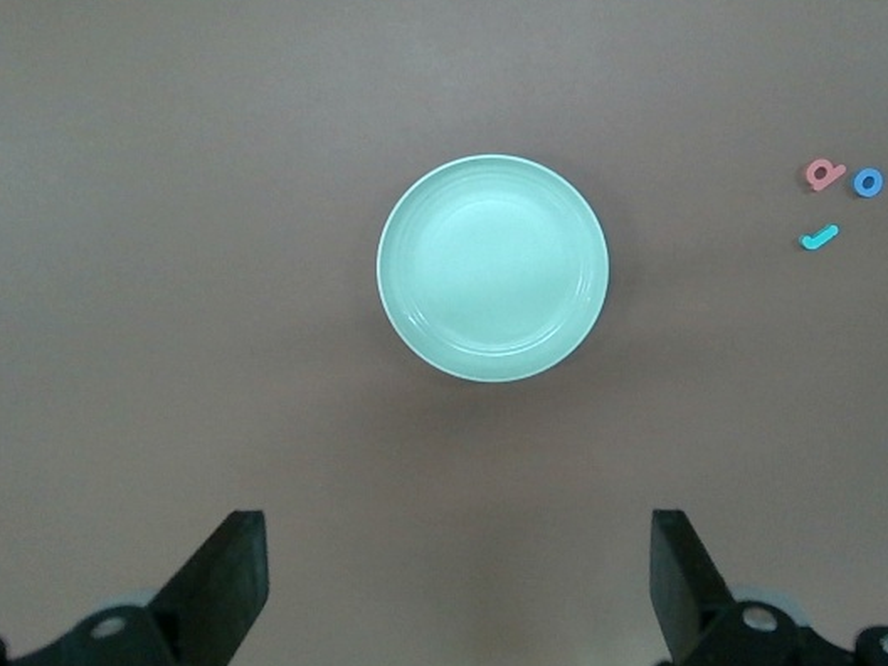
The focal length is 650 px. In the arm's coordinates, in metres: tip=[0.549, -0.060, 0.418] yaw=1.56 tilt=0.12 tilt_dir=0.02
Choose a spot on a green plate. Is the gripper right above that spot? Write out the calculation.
Green plate: pixel (493, 254)
Going straight down, the gripper lands at: (487, 249)
Gap right in the picture ≈ 0.005 m
Gap up in the picture ≈ -0.005 m
Picture right, in the arm's axes = (cos(yaw), sin(yaw)) = (cos(1.56), sin(1.56)) = (0.011, 1.000)
Picture up, in the arm's axes = (-sin(yaw), cos(yaw)) = (-1.000, 0.011)
Move = gap right × picture right + gap up × picture up = 0.005 × (0.011, 1.000) + (-0.005) × (-1.000, 0.011) = (0.005, 0.005) m
Target = tip + move = (0.549, -0.060) + (0.005, 0.005) = (0.554, -0.055) m
Distance to move = √(0.005² + 0.005²) = 0.007 m
Lined up (within 0.02 m)? 0.007 < 0.02, so yes
